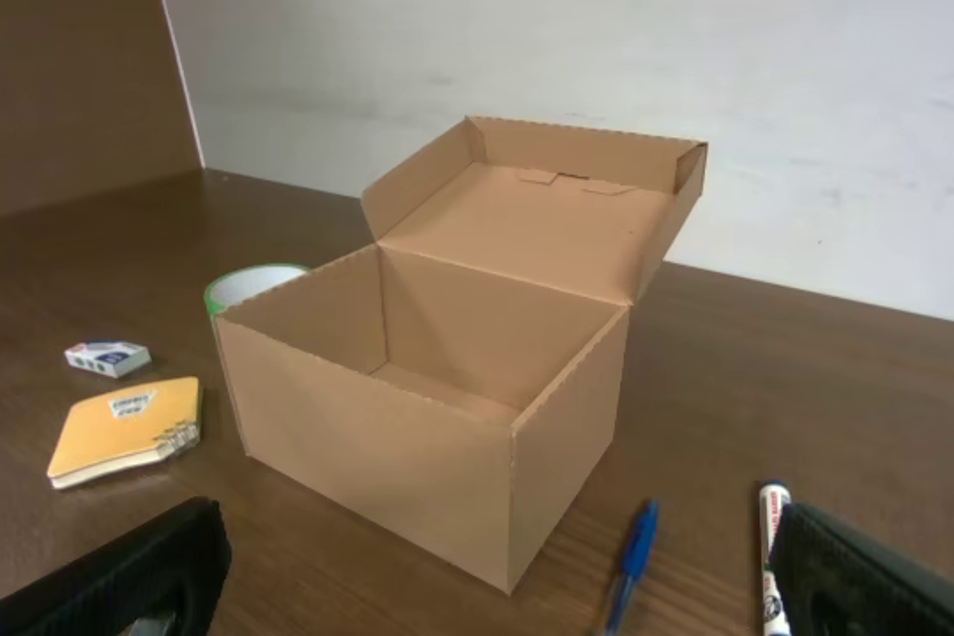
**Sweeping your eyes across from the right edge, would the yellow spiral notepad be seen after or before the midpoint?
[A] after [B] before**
[A]

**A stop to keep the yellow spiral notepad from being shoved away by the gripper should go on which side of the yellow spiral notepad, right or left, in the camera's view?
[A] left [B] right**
[A]

